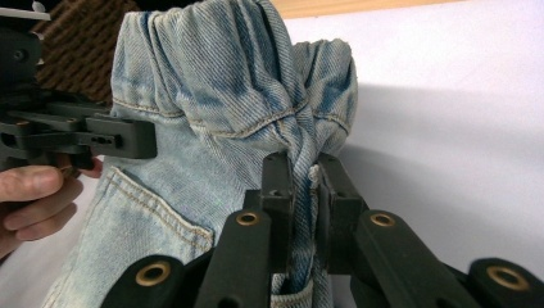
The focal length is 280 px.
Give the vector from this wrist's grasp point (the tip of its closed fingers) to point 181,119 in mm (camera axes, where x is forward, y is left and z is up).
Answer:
(29, 55, 24)

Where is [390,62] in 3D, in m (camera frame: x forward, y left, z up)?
(0.195, -0.084, 0.065)

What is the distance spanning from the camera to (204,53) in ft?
0.298

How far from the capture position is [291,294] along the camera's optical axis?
84 millimetres

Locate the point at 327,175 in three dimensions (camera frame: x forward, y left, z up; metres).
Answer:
(0.087, -0.017, -0.007)

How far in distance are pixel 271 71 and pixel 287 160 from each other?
3.3 centimetres

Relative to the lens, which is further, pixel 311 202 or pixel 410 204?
pixel 410 204

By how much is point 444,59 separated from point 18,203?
309 millimetres

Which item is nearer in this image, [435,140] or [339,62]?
[339,62]

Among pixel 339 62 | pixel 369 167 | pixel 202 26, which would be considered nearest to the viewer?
pixel 202 26

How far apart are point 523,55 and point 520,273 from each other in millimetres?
151

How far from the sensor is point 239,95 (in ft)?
0.315

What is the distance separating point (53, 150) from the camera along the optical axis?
0.166 meters

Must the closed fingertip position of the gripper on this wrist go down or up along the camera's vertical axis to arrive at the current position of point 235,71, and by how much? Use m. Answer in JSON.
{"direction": "up", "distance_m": 0.034}

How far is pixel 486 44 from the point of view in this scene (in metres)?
0.165

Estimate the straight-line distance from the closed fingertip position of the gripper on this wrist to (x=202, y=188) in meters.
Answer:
0.051

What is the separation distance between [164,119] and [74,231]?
223 millimetres

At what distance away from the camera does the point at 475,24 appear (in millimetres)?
177

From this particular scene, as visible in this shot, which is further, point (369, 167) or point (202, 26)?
point (369, 167)

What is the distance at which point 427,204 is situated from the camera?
0.437 feet

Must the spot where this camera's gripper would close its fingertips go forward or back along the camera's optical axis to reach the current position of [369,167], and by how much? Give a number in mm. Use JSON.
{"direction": "forward", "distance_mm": 48}

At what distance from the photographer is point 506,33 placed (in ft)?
0.534

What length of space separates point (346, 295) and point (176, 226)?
8.2cm

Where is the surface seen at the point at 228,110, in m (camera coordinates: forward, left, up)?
(0.098, 0.015, 0.015)

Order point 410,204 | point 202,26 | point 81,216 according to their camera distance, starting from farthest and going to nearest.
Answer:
point 81,216 > point 410,204 > point 202,26

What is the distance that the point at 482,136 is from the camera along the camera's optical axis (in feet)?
0.450

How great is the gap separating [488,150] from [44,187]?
0.250 metres
